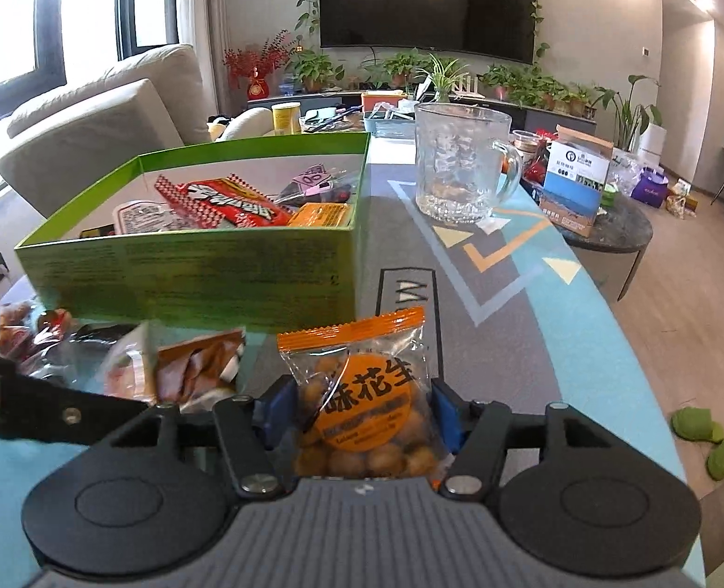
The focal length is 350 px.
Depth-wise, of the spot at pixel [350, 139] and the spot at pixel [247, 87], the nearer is the spot at pixel [350, 139].
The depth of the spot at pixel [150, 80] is 18.4 inches.
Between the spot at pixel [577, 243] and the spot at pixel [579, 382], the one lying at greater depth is the spot at pixel [577, 243].
